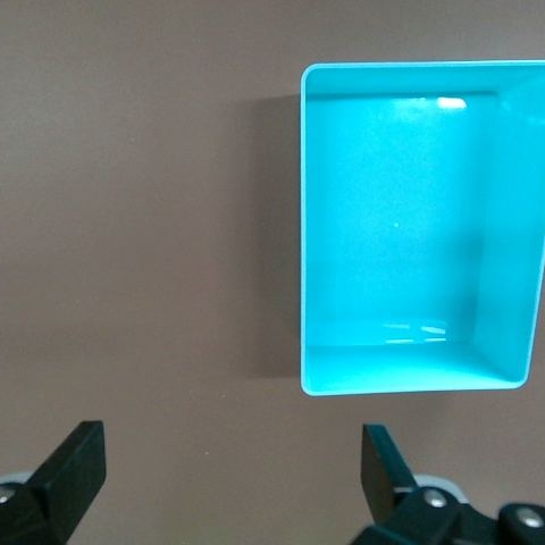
the turquoise rectangular plastic bin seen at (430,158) horizontal offset from tool tip (centimetres; count right as positive):
+20.1
the turquoise rectangular plastic bin distance to camera (centimetres):
49.7
required vertical gripper shift to the turquoise rectangular plastic bin, wrist frame (centimetres; count down as positive):
-15.2
